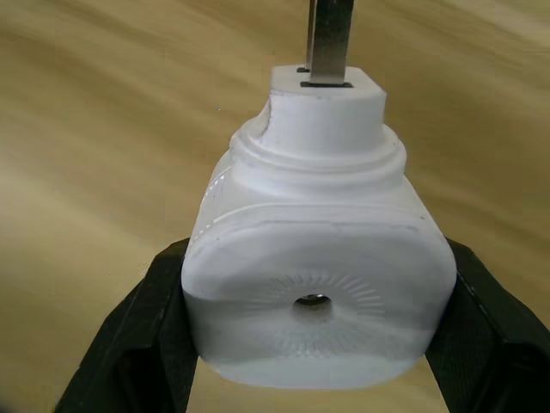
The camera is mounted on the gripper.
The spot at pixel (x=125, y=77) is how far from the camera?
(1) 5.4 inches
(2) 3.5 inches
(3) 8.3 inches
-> (1)
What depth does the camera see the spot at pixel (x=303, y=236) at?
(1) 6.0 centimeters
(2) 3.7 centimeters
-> (1)
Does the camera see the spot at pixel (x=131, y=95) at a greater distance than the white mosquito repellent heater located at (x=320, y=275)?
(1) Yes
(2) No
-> (1)
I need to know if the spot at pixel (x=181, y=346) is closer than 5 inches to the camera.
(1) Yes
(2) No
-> (1)
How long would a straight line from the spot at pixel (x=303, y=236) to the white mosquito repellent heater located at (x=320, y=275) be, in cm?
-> 1.0 centimeters
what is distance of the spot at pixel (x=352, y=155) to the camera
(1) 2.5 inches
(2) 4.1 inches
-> (1)
